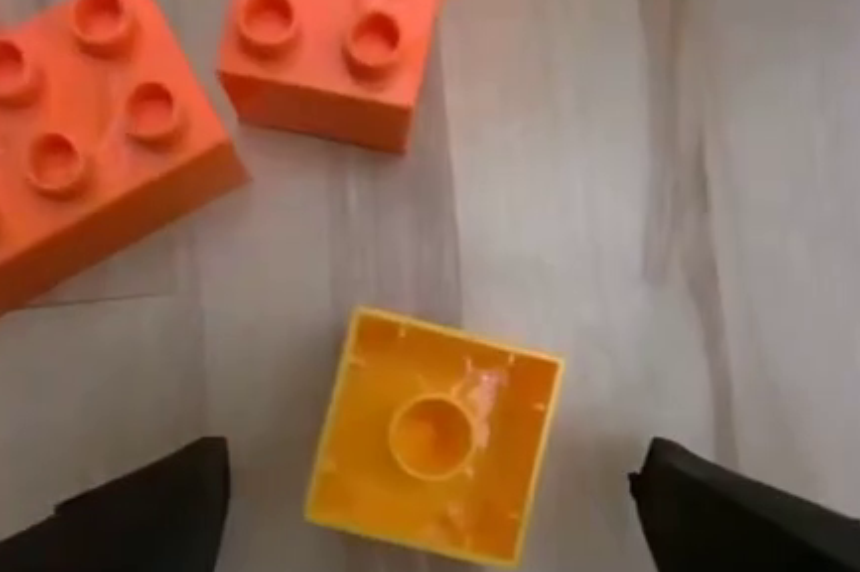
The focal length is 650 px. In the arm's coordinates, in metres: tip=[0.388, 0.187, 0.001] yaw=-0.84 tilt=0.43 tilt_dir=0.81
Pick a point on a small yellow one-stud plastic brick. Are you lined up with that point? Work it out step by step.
Small yellow one-stud plastic brick: pixel (433, 437)
Spot straight below the gripper: (439, 460)
Error right in the image: about -0.002 m
Error up in the image: about 0.004 m
Image right, in the arm's axes = (cos(yaw), sin(yaw)) = (cos(-0.84), sin(-0.84)) = (0.667, -0.745)
Image up, in the arm's axes = (-sin(yaw), cos(yaw)) = (0.745, 0.667)
Move = error right * image right + error up * image up = -0.002 * (0.667, -0.745) + 0.004 * (0.745, 0.667) = (0.002, 0.004) m
Goal = tip + move = (0.388, 0.187) + (0.002, 0.004) = (0.390, 0.191) m
Length of the move = sqrt(0.002^2 + 0.004^2) = 0.004 m
Lined up (within 0.02 m)? 0.004 < 0.02, so yes
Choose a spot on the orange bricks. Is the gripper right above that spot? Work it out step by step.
Orange bricks: pixel (0, 157)
Spot straight below the gripper: (439, 460)
Error right in the image: about -0.066 m
Error up in the image: about 0.046 m
Image right, in the arm's axes = (cos(yaw), sin(yaw)) = (cos(-0.84), sin(-0.84)) = (0.667, -0.745)
Image up, in the arm's axes = (-sin(yaw), cos(yaw)) = (0.745, 0.667)
Move = error right * image right + error up * image up = -0.066 * (0.667, -0.745) + 0.046 * (0.745, 0.667) = (-0.010, 0.080) m
Goal = tip + move = (0.388, 0.187) + (-0.010, 0.080) = (0.378, 0.267) m
Length of the move = sqrt((-0.010)^2 + 0.080^2) = 0.081 m
Lined up (within 0.02 m)? 0.081 >= 0.02, so no
